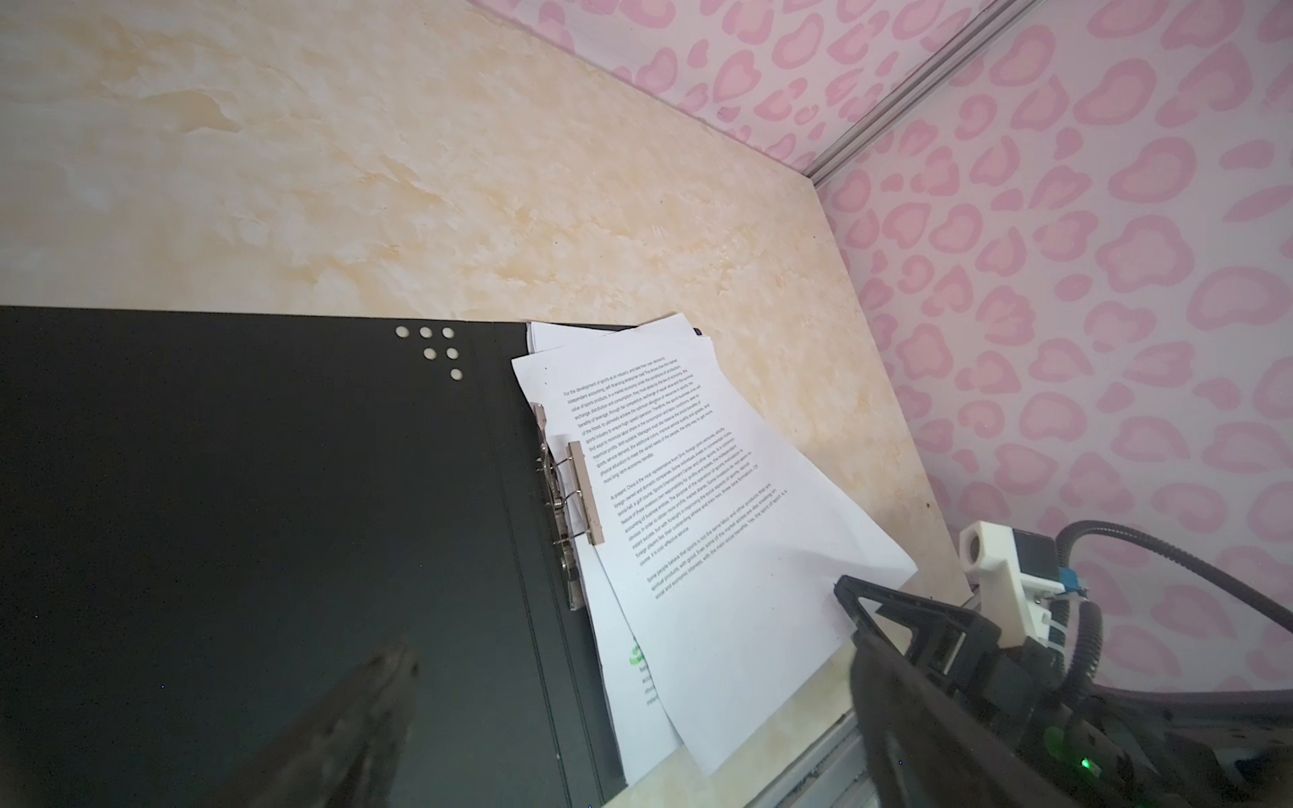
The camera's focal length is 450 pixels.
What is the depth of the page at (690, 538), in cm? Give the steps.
Physical span ≈ 36.3 cm
Edges: (523, 357), (813, 672)
Apparent span = √((813 − 523)² + (672 − 357)²) = 428 px
Depth = focal length × physical span / apparent span = 450 × 36.3 / 428 = 38.2 cm
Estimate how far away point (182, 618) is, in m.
0.199
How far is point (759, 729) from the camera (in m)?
0.359
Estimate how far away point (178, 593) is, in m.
0.201
